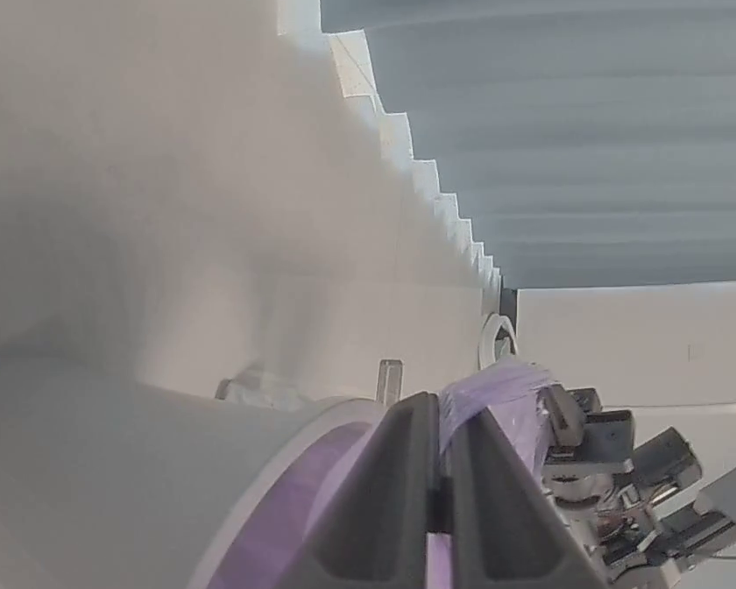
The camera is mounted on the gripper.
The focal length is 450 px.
Distance of point (225, 393) from the lens? ~485 mm
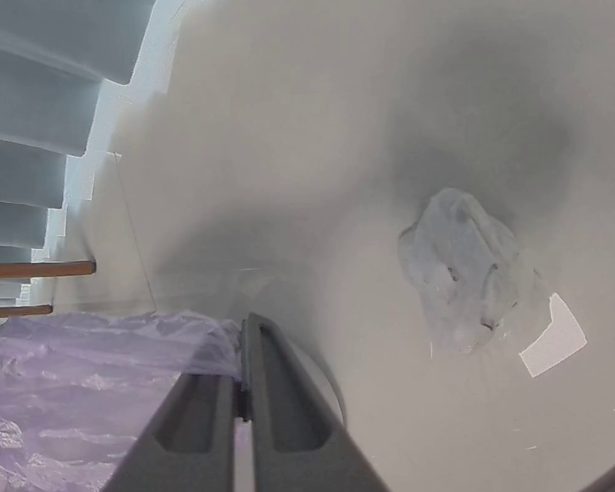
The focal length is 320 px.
Distance of point (100, 37) from the lens? ~341 mm
